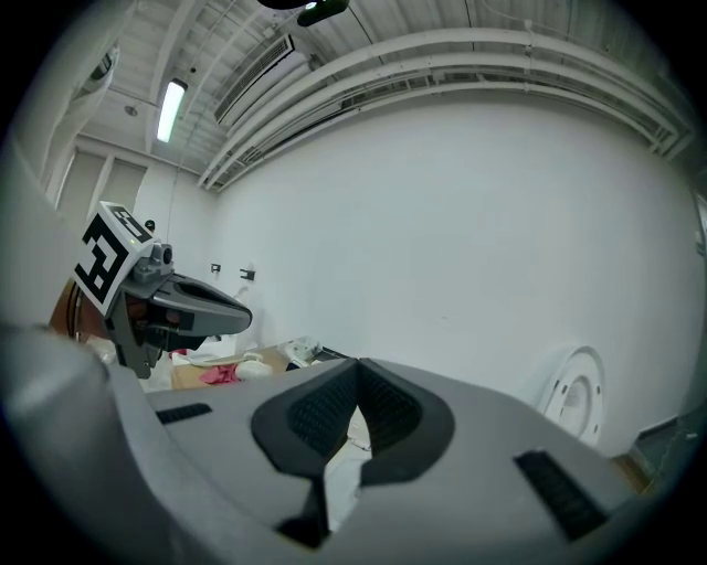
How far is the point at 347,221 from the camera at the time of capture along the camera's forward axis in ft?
3.448

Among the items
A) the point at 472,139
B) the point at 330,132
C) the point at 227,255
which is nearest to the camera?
the point at 472,139

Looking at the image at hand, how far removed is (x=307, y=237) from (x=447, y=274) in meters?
0.981

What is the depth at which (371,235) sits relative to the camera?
0.959 meters

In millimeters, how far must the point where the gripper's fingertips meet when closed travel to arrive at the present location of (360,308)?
851

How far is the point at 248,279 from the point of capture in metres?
1.605

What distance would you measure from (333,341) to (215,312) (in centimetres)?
97.5

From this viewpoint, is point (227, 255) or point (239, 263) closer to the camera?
point (239, 263)

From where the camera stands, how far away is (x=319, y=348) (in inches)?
40.67

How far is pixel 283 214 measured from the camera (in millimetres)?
1402

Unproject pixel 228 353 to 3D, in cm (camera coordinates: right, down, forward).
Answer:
(-106.7, 62.0, 109.1)

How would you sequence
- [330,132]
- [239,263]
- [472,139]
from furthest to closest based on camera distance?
1. [239,263]
2. [330,132]
3. [472,139]

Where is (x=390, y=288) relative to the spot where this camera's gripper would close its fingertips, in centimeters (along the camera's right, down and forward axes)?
(18.0, 0.2, 77.1)

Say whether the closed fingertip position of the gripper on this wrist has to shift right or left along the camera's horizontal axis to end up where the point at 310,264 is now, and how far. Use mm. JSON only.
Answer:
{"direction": "left", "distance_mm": 332}

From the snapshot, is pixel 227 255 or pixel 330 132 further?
pixel 227 255

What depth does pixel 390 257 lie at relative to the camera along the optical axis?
89.3 centimetres

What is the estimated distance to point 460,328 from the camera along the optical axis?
0.696m

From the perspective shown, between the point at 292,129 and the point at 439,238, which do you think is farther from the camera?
the point at 292,129

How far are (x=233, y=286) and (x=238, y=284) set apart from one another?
13.6 cm

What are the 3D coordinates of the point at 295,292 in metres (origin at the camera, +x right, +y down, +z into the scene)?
(-0.477, 0.113, 1.216)

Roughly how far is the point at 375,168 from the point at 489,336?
1.179 metres

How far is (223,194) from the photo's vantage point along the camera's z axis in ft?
8.371

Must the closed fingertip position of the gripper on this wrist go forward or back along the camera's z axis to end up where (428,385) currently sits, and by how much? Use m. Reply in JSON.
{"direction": "back", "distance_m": 0.033}

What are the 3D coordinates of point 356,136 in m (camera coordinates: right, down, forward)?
(-0.016, -1.152, 1.106)

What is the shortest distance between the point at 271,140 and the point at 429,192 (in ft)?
6.365

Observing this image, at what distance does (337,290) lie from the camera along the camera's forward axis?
103.5 cm

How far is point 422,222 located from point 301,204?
39.46 inches
